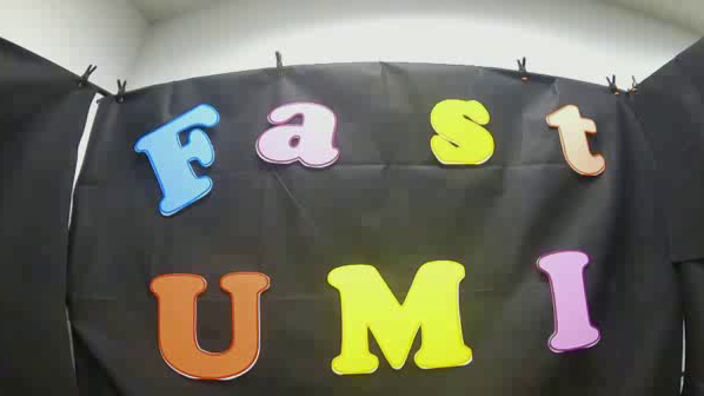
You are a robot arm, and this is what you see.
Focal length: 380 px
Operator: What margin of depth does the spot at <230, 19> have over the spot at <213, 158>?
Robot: 65.5cm
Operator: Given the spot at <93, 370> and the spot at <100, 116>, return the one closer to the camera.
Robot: The spot at <93, 370>
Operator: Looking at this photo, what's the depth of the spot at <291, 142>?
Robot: 100.8cm
